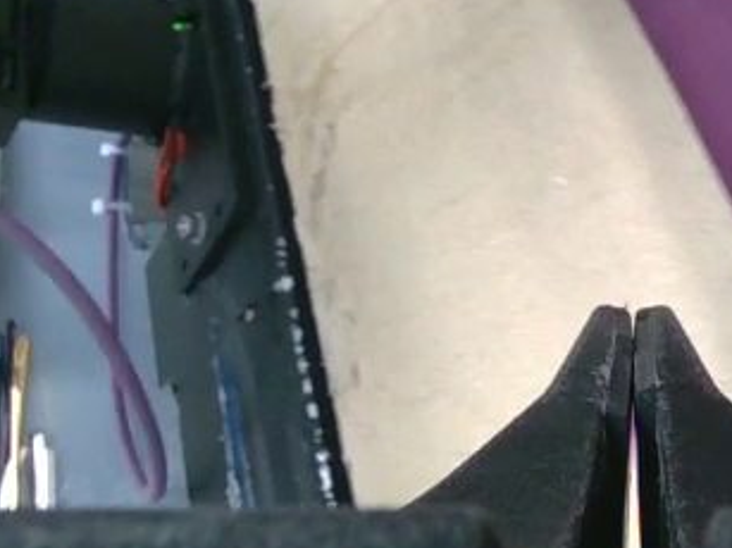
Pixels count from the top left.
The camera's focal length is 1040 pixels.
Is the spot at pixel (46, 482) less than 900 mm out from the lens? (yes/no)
Yes
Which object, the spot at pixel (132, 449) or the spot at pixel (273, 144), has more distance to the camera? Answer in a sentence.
Between the spot at pixel (273, 144) and the spot at pixel (132, 449), the one that lies farther from the camera is the spot at pixel (132, 449).
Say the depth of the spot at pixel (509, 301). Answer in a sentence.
Measured from the camera, the spot at pixel (509, 301) is 277 mm away.
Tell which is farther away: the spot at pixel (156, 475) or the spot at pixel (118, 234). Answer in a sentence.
Between the spot at pixel (156, 475) and the spot at pixel (118, 234), the greater distance from the camera belongs to the spot at pixel (118, 234).
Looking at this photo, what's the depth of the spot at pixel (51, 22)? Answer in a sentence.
The camera sees the spot at pixel (51, 22) at a depth of 451 mm.
